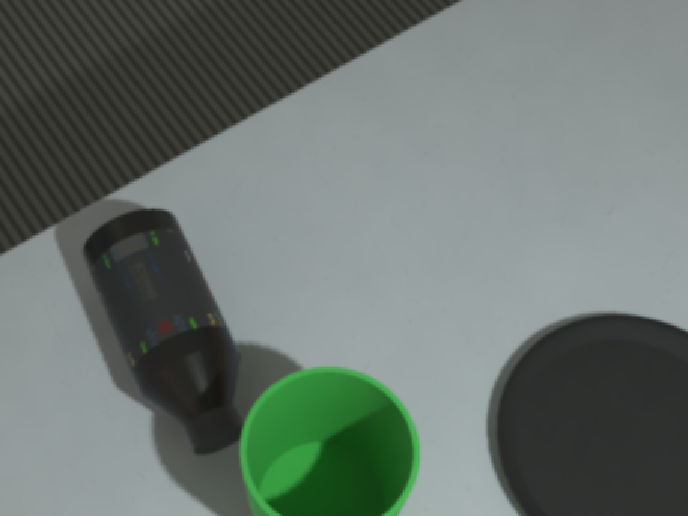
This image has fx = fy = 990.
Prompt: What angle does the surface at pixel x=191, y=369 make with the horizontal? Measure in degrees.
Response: about 32°

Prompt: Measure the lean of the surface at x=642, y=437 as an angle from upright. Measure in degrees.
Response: about 90°

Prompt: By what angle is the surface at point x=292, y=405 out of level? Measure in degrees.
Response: about 88°

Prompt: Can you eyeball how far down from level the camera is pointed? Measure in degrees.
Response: about 62°

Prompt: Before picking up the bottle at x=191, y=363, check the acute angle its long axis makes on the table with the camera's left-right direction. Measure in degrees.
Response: about 64°

